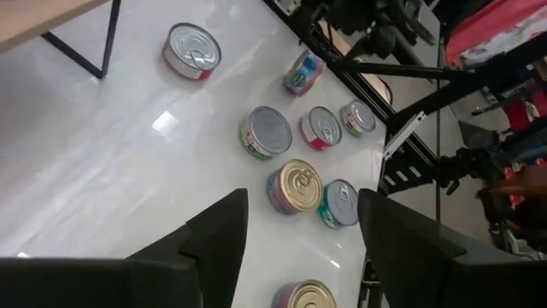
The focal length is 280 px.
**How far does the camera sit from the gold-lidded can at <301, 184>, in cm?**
44.4

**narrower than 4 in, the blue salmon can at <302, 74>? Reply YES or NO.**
YES

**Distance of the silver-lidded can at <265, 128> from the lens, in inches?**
17.9

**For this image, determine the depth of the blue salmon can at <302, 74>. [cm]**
53.8

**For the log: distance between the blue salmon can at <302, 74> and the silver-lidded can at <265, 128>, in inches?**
6.3

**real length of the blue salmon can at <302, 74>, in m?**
0.084

